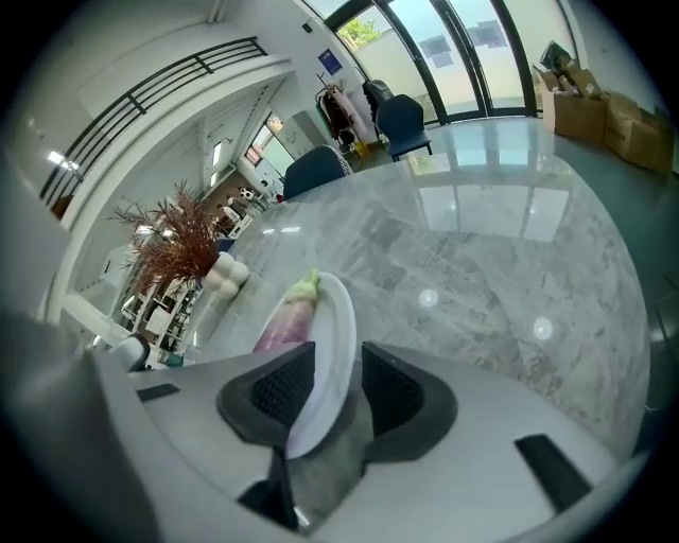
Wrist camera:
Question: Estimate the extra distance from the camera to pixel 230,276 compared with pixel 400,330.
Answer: 204 millimetres.

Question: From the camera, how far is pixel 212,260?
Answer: 286 millimetres.

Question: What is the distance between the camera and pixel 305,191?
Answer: 520 millimetres.

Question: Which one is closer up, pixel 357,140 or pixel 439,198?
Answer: Pixel 439,198.

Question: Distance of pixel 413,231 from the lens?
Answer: 158 millimetres.

